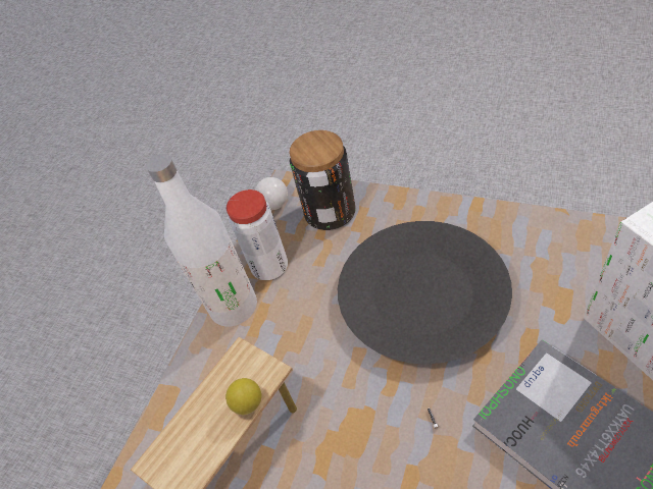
camera to the point at (404, 275) distance pls
About 84.7cm.
camera to the jar at (322, 179) distance pls
About 83.5cm.
camera to the ball at (243, 396) distance pls
About 61.7cm.
camera to the point at (262, 143) distance pls
About 226.7cm.
